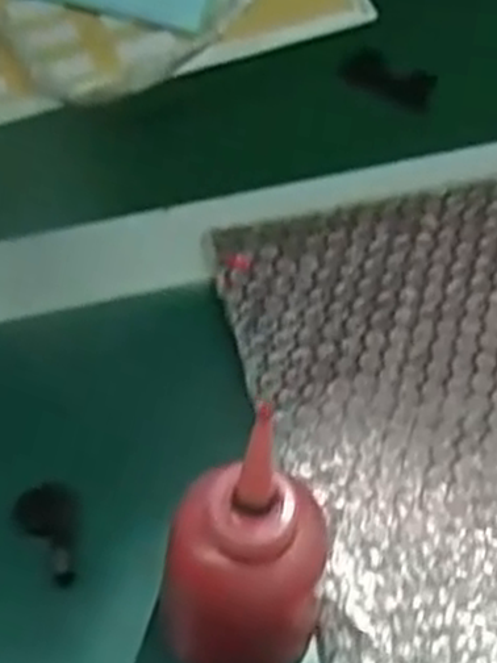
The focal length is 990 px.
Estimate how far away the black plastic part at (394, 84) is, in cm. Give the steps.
Opposite edges: (342, 61), (430, 99)
Physical size ~ 5.6 cm
Size in the image = sqrt((430 - 342)**2 + (99 - 61)**2) = 96 px
Distance = focal length * physical size / size in the image = 990 * 5.6 / 96 = 57.8 cm
